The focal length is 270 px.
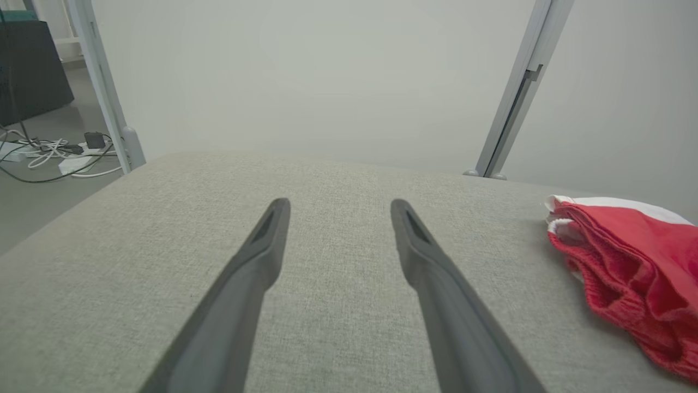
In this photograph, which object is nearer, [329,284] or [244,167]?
[329,284]

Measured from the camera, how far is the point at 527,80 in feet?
1.898

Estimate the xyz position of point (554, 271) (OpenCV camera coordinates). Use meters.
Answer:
(0.179, 0.073, 0.226)

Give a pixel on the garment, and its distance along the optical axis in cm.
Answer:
(627, 257), 18.0 cm

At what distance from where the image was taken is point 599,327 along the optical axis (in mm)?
182

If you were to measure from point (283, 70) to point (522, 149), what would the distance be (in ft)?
2.011

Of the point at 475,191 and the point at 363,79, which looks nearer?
the point at 475,191

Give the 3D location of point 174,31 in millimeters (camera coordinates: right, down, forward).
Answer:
(-409, -367, 611)

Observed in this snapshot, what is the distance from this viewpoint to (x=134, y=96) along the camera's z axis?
0.713m

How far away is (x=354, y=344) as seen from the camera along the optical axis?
0.167 metres

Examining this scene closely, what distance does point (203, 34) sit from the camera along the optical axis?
1.994 ft

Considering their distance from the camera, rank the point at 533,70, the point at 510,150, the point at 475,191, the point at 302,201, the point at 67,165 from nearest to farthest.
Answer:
1. the point at 302,201
2. the point at 475,191
3. the point at 533,70
4. the point at 510,150
5. the point at 67,165

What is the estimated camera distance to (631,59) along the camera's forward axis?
52.2 centimetres

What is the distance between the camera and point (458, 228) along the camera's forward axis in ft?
0.883

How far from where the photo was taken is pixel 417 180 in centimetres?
36.7

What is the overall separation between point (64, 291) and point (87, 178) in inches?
46.30

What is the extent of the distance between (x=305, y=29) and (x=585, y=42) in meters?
0.581

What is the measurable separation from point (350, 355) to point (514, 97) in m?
0.653
